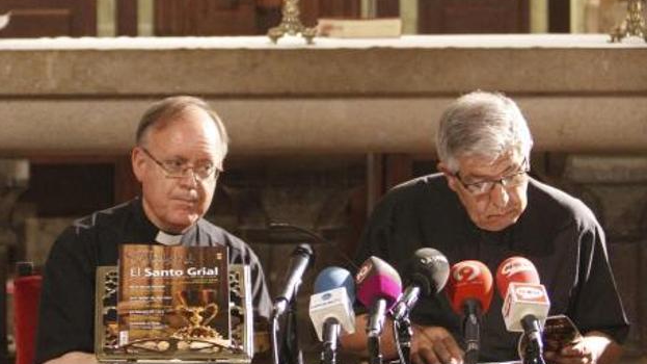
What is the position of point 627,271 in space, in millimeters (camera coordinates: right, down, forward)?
(1013, 299, 10490)

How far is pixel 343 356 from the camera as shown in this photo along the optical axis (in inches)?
395

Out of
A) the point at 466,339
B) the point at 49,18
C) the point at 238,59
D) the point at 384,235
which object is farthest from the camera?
the point at 49,18

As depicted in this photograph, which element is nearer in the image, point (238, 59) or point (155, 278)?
point (155, 278)

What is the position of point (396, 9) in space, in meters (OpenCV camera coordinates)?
(0.35, -0.82, 14.99)

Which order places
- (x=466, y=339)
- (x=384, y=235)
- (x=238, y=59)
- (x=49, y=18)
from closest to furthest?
(x=466, y=339) → (x=384, y=235) → (x=238, y=59) → (x=49, y=18)

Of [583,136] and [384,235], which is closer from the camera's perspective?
[384,235]

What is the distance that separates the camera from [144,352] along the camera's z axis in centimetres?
611

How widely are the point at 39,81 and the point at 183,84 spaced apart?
1.50ft

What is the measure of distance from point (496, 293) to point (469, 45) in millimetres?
3071

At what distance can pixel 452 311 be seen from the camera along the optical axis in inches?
284

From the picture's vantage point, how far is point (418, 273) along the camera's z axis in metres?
6.12

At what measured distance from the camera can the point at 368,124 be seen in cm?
1001

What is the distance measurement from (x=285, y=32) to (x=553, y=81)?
104 centimetres

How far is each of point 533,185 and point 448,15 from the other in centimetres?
773

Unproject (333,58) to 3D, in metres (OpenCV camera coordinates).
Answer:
(0.03, -0.39, 9.97)

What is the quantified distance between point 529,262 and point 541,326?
0.22 meters

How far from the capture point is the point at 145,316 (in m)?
6.17

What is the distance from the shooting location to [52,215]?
1365 centimetres

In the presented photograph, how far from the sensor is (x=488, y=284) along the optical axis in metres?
6.25

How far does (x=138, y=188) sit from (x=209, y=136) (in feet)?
18.7

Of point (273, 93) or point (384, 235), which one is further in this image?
point (273, 93)

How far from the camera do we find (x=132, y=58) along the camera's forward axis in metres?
9.96
